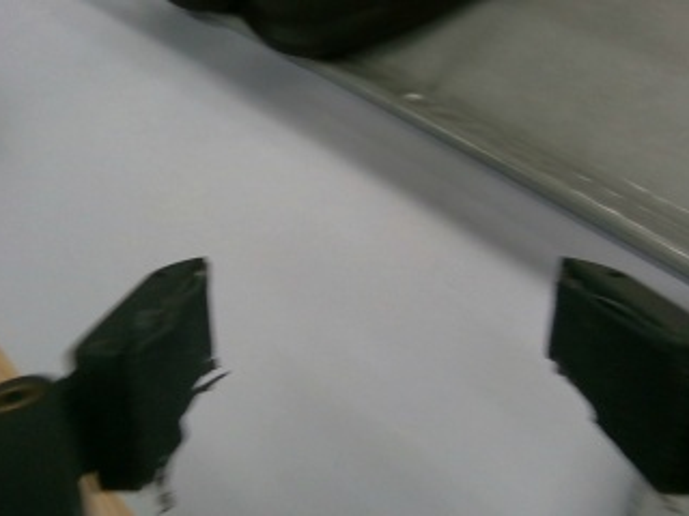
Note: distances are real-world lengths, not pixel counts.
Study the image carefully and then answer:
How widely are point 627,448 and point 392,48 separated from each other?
11.32 inches

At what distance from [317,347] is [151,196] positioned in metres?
0.133

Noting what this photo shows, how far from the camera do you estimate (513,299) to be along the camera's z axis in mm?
223

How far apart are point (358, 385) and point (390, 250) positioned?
71 mm

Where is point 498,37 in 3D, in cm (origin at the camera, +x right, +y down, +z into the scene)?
(10.1, -14.5, 30.7)

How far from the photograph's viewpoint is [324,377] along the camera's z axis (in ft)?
0.694

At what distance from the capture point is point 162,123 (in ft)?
0.962

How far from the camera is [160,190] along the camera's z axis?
0.881 ft

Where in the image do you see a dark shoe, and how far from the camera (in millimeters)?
(336,26), 283 millimeters

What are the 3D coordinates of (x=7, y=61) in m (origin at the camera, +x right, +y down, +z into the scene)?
(-0.244, -0.143, 0.334)

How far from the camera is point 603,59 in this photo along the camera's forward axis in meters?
0.291

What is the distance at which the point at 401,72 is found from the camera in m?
0.296

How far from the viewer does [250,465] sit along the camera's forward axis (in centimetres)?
19.6

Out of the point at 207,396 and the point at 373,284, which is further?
the point at 373,284

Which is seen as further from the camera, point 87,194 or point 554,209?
point 87,194

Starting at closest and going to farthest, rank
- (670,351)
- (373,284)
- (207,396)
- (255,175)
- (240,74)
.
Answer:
(670,351)
(207,396)
(373,284)
(255,175)
(240,74)

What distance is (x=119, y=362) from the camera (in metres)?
0.064

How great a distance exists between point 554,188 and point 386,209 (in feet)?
0.289
